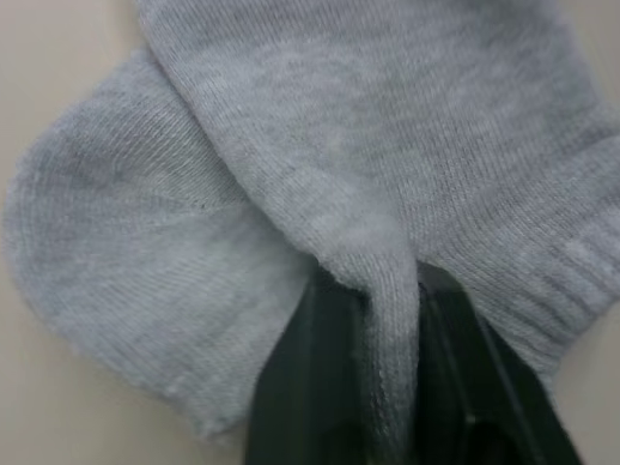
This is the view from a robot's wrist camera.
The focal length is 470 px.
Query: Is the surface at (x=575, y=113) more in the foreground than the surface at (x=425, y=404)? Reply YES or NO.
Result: NO
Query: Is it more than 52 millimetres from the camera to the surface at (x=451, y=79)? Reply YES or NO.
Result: YES
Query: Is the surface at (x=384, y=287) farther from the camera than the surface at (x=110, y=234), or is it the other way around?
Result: The more distant is the surface at (x=110, y=234).
